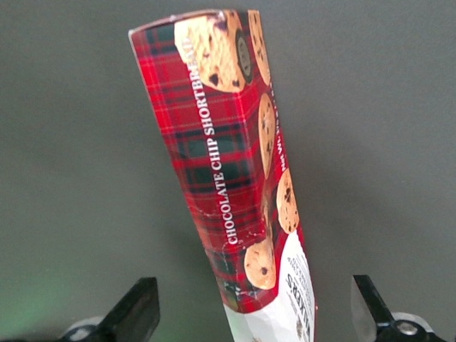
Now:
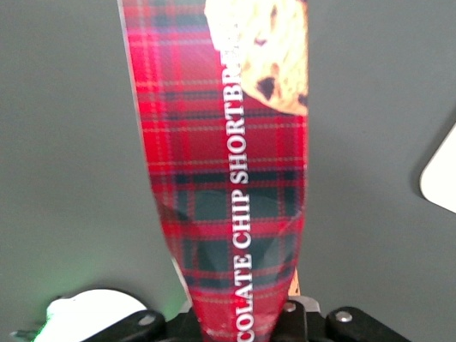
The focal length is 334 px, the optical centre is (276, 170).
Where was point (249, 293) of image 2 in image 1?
moved
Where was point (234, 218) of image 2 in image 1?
moved
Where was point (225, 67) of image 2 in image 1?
moved
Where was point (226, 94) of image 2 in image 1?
moved
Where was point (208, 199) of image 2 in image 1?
moved
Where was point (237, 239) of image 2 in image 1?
moved
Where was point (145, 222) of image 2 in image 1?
[146, 260]
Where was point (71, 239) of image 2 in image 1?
[23, 266]
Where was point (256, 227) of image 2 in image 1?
moved
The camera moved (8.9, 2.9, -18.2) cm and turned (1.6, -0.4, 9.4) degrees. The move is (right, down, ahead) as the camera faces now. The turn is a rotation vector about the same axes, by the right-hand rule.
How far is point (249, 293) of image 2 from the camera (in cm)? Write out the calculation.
Match in image 1: it moved, so can't triangulate
Estimated depth: about 8.0 cm
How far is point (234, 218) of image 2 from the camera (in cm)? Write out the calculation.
Match in image 1: it moved, so can't triangulate
Estimated depth: about 7.4 cm
